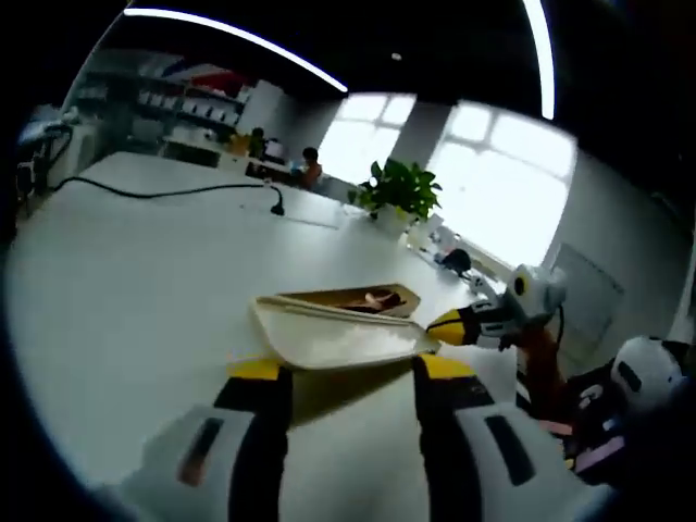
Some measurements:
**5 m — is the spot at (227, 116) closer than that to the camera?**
yes

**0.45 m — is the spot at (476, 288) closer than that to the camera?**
no

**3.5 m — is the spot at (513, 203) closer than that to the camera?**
yes

